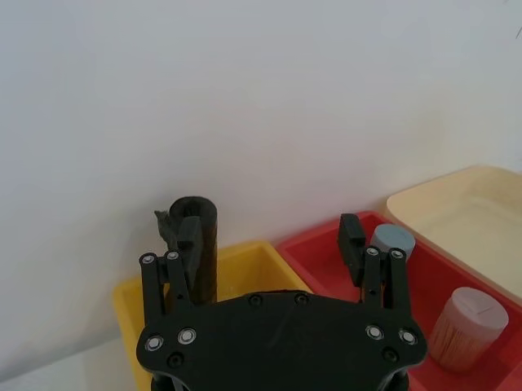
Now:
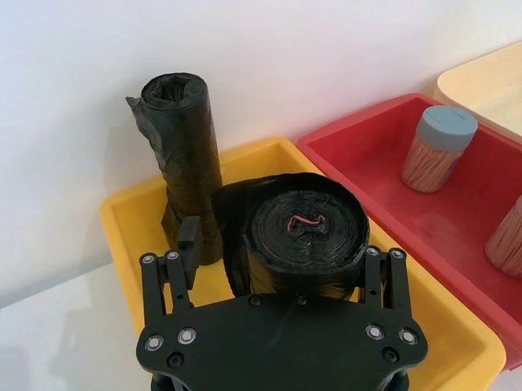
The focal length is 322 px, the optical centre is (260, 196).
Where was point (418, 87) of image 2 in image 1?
[372, 206]
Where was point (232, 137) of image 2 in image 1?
[225, 240]
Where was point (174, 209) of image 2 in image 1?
hidden
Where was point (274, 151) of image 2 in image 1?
[258, 253]
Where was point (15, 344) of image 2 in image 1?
out of view
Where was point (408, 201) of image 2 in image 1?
hidden
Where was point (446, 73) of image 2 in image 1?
[393, 197]
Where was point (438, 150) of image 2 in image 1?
hidden
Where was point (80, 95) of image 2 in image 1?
[119, 206]
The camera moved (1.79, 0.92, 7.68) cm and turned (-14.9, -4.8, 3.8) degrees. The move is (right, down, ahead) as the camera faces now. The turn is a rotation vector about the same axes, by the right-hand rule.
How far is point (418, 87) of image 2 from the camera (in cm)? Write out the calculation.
Same point in image 1: (372, 206)
Lens distortion: small
Without the rotation = (372, 206) rotated by (14.9, 4.8, -3.8) degrees = (405, 111)
Disparity in y = 111 - 87 = 24 px
Pixels from centre = 111 - 196 = -85 px
Depth = (focal length * move down - pixels from centre * move ahead) / disparity = (322 * 0.92 - (-85) * 7.68) / 24 = (296.24 - (-652.8)) / 24 = 949.04 / 24 = 39.5 cm
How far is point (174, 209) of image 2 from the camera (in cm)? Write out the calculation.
Same point in image 1: hidden, so can't triangulate
Depth ~ 25.9 cm
